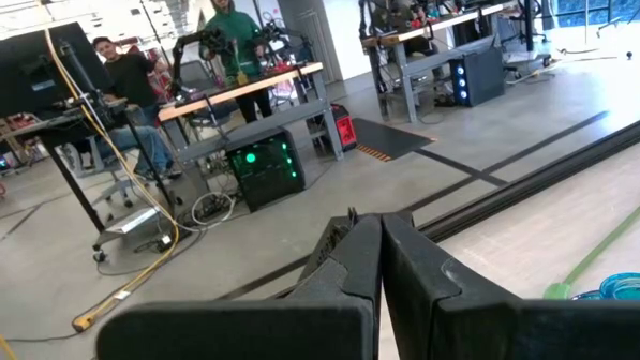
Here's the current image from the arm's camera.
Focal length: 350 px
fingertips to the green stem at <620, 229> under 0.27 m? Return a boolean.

false

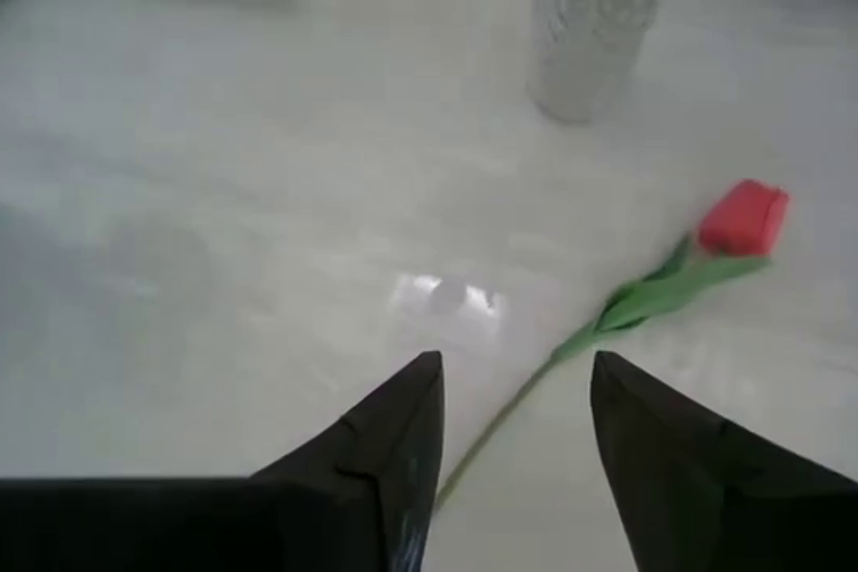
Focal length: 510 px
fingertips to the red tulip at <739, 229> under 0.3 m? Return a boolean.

true

